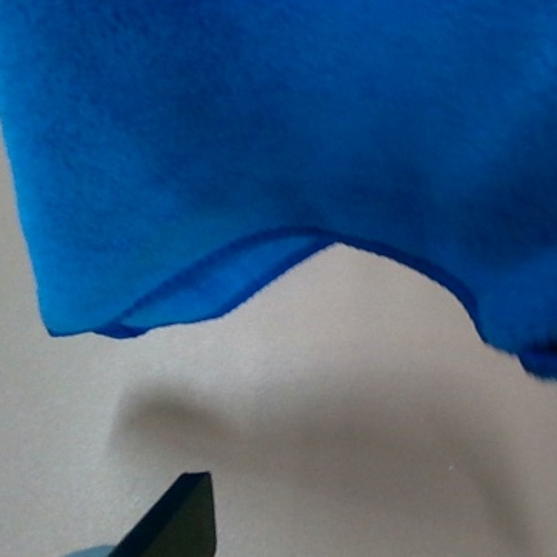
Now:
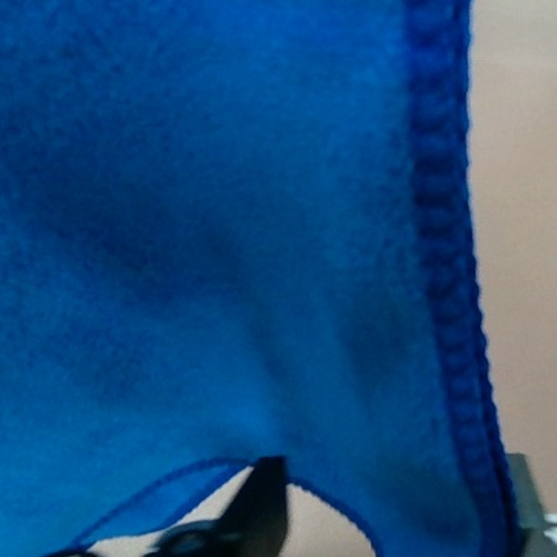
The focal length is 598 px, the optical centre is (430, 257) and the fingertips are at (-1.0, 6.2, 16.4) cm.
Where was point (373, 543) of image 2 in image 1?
[459, 296]
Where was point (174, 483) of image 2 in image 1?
[233, 263]
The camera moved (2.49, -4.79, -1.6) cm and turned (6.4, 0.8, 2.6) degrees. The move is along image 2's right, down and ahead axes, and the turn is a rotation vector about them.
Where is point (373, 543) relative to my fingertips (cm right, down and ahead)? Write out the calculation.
Same point in image 1: (459, 296)
Lens distortion: small
With the camera's turn undone = (459, 296) rotated by (-6.4, -0.8, -2.6) degrees = (454, 363)
Shift in y = 363 - 543 = -180 px
Pixels from centre = 363 - 257 = 106 px
Depth = (focal length * move down - pixels from centre * move ahead) / shift = (598 * (-4.79) - 106 * (-1.6)) / (-180) = (-2864.42 - (-169.6)) / (-180) = -2694.82 / (-180) = 15.0 cm
Right of the camera = (x - centre x) * depth / focal length = (373 - 430) * 15.0 / 598 = -1.4 cm
Down from the camera = (y - centre y) * depth / focal length = (543 - 257) * 15.0 / 598 = 7.2 cm
Offset = (right, down, depth) - fingertips = (-1.4, 7.2, 15.0) - (-1.0, 6.2, 16.4) = (-0.4, 1.0, -1.4) cm
Between the fingers? yes
